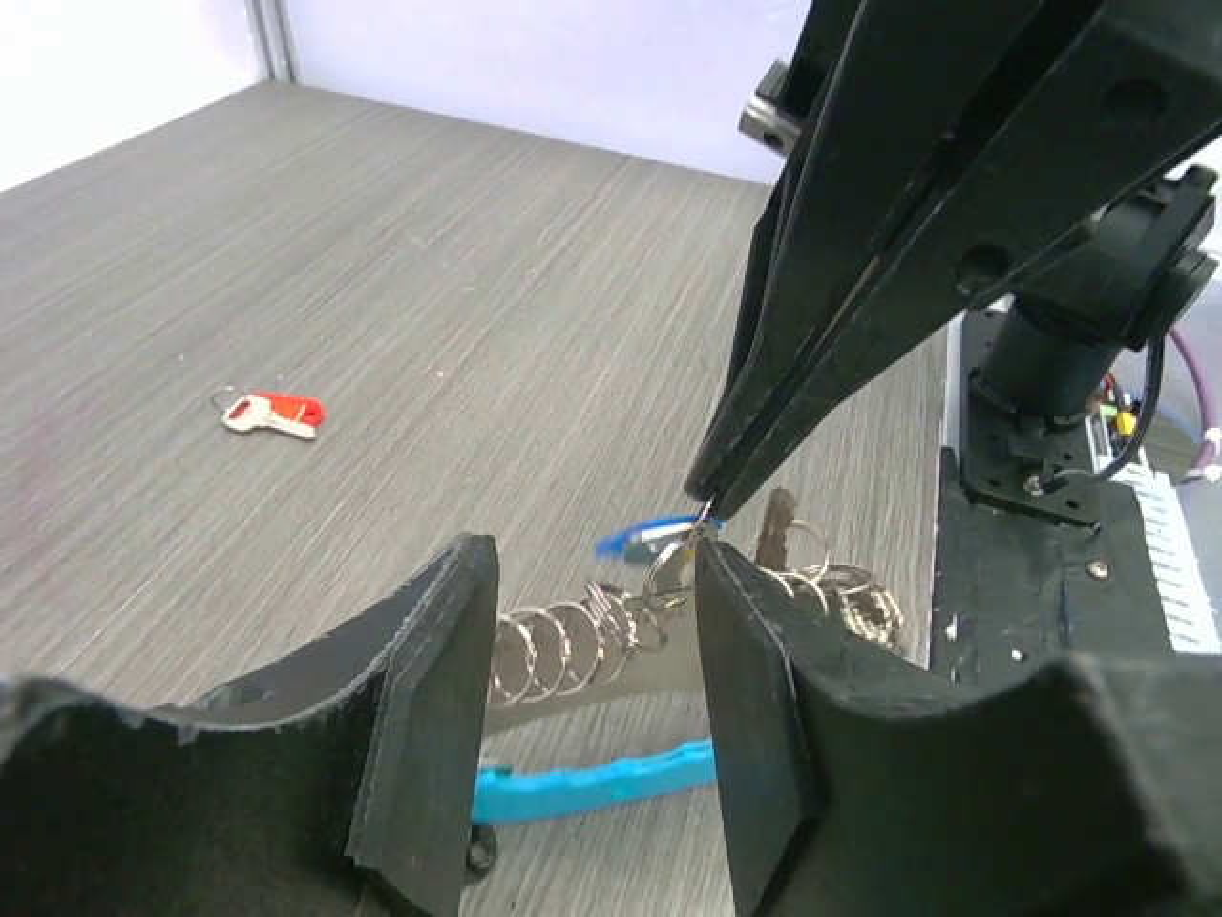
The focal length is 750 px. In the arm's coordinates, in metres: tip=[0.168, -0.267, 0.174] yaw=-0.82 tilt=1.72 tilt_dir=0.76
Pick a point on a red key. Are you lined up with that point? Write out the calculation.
Red key: pixel (268, 411)
Going straight down, the gripper lands at: (581, 862)
Gap right in the image ≈ -0.175 m
Gap up in the image ≈ 0.222 m
Image right, in the arm's axes = (cos(yaw), sin(yaw)) = (cos(-0.82), sin(-0.82)) = (0.682, -0.731)
Image up, in the arm's axes = (-sin(yaw), cos(yaw)) = (0.731, 0.682)
Move = gap right × image right + gap up × image up = -0.175 × (0.682, -0.731) + 0.222 × (0.731, 0.682) = (0.043, 0.279) m
New position = tip + move = (0.168, -0.267) + (0.043, 0.279) = (0.211, 0.012) m
Distance to move = √(0.043² + 0.279²) = 0.282 m
Lined up (within 0.02 m)? 0.282 ≥ 0.02, so no
